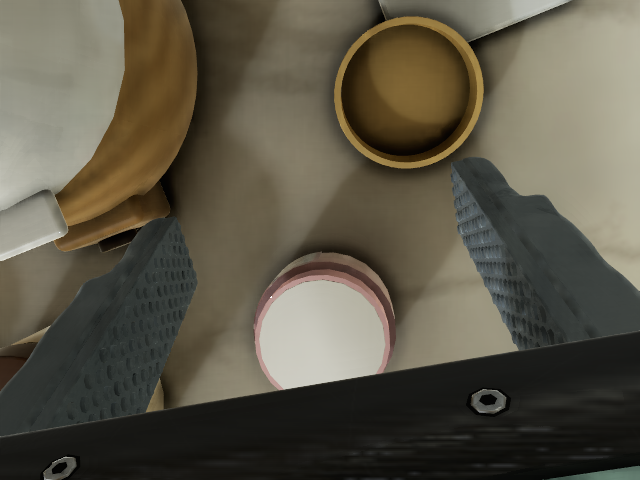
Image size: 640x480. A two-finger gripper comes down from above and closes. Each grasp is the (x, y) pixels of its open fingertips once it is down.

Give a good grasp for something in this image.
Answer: [[323, 55], [487, 145]]

